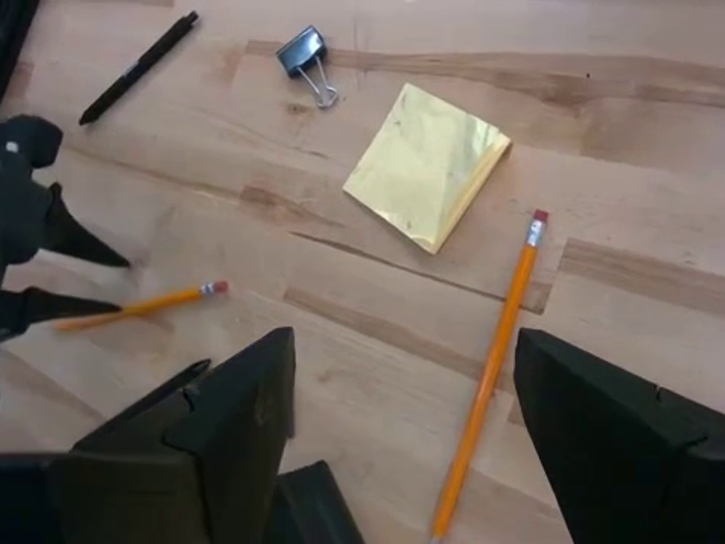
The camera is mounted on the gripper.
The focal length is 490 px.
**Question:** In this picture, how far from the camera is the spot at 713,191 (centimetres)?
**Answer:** 23.2 cm

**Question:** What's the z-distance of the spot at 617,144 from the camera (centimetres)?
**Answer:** 25.3 cm

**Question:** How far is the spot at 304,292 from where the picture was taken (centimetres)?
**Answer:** 31.6 cm

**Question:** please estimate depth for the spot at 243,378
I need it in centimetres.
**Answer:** 7.9 cm

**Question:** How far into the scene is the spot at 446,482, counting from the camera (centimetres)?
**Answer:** 25.9 cm

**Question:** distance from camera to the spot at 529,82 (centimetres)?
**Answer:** 27.8 cm

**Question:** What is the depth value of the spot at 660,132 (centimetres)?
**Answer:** 24.6 cm

